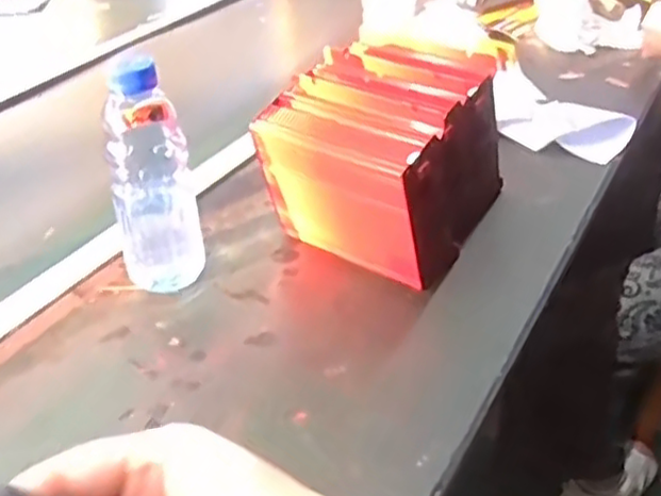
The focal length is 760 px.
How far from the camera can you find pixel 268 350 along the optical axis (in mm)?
622

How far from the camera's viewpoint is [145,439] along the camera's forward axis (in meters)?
0.28

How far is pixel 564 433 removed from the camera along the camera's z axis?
43.95 inches

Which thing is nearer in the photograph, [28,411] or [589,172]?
[28,411]

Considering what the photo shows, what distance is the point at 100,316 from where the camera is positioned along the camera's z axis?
0.67 m

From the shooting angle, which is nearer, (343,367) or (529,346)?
(343,367)

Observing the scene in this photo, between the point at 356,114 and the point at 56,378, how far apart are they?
1.079 feet

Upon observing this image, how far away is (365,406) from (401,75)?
0.987 ft

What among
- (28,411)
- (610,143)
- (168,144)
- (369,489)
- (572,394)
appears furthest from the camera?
(572,394)

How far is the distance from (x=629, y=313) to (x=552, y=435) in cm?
25.9

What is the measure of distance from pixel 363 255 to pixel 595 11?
2.254 ft

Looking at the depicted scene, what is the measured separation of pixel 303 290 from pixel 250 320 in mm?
66

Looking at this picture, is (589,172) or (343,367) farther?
(589,172)

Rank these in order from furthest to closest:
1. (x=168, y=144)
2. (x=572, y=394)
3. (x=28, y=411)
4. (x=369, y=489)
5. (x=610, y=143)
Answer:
(x=572, y=394) → (x=610, y=143) → (x=168, y=144) → (x=28, y=411) → (x=369, y=489)

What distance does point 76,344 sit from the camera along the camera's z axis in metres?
0.65

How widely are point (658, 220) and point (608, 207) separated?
0.08 meters

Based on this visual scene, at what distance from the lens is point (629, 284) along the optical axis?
0.98m

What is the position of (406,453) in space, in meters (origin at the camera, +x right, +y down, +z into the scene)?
(0.053, 0.143, 0.526)

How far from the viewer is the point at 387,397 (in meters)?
0.57

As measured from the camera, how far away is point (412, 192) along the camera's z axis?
0.60 meters

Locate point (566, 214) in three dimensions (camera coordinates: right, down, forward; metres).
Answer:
(0.250, -0.036, 0.798)

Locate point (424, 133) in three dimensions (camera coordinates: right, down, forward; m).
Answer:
(0.075, -0.092, 0.608)

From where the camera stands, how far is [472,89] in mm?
674
